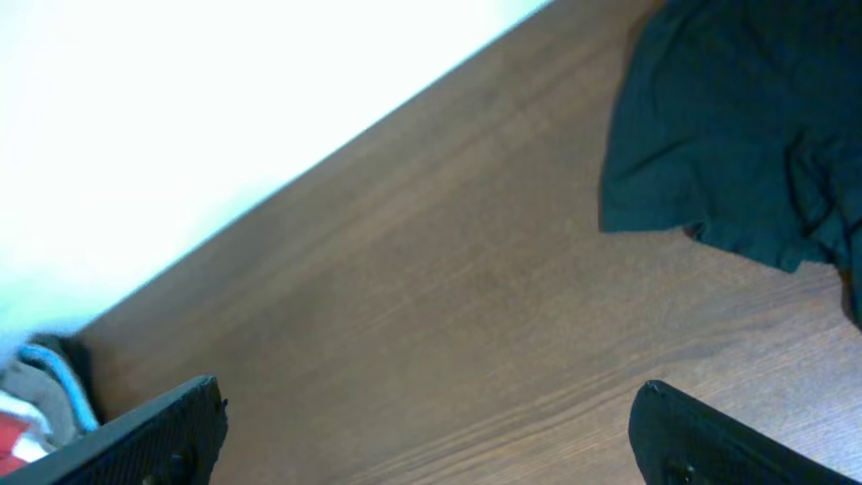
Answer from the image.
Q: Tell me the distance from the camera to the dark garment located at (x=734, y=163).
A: About 40.0cm.
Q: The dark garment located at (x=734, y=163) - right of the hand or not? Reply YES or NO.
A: YES.
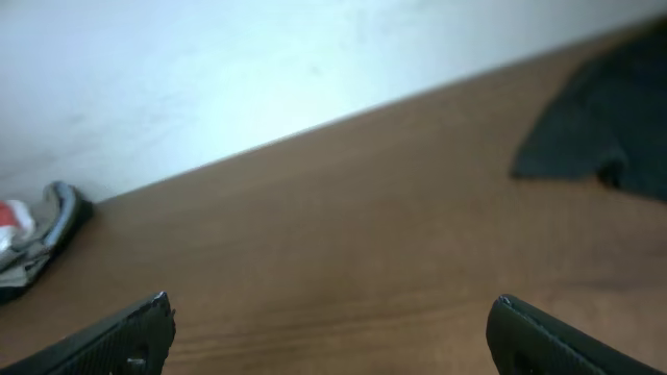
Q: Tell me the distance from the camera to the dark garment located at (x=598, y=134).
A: About 33.0cm.
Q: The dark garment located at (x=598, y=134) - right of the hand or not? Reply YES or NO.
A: YES.
